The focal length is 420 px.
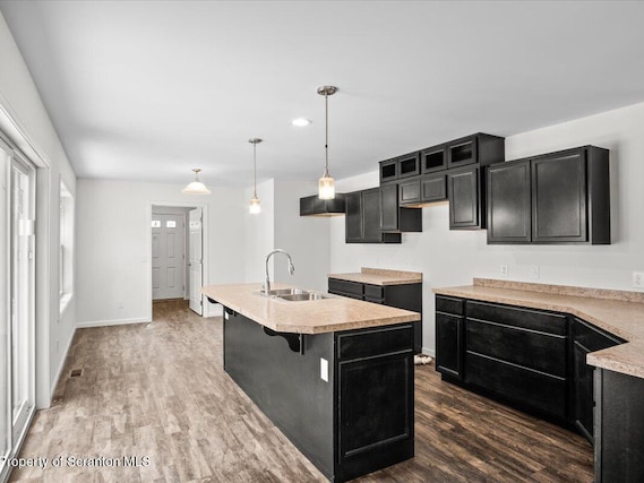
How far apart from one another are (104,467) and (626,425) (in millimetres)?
2784

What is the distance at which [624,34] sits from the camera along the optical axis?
217cm

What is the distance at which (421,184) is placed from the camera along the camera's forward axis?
15.2 feet

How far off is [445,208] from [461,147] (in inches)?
33.6

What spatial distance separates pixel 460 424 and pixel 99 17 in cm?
339

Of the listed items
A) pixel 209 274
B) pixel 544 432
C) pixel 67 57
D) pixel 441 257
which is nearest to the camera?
pixel 67 57

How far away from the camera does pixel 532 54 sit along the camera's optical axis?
2400 millimetres

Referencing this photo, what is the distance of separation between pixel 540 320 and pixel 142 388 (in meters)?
3.51

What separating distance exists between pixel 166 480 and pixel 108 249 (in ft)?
17.6

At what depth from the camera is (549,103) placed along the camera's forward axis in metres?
3.18

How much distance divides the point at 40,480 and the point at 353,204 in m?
4.48

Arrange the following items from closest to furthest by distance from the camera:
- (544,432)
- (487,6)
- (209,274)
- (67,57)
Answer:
1. (487,6)
2. (67,57)
3. (544,432)
4. (209,274)

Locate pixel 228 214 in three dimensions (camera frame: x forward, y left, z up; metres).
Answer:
(7.84, 1.76, 0.51)

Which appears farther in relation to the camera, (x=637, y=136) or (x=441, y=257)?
(x=441, y=257)

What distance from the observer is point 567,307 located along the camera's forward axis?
3.04 m

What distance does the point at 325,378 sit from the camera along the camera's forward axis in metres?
2.48

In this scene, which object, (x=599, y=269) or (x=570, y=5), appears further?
(x=599, y=269)

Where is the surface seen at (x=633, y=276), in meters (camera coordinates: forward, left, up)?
(3.22, -2.34, -0.26)

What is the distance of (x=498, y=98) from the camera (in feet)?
10.1

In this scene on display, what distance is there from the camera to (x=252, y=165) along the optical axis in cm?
560

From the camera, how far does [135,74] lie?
259cm

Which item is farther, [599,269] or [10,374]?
[599,269]

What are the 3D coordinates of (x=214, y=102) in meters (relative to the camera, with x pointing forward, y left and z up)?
(3.13, 0.80, 1.04)
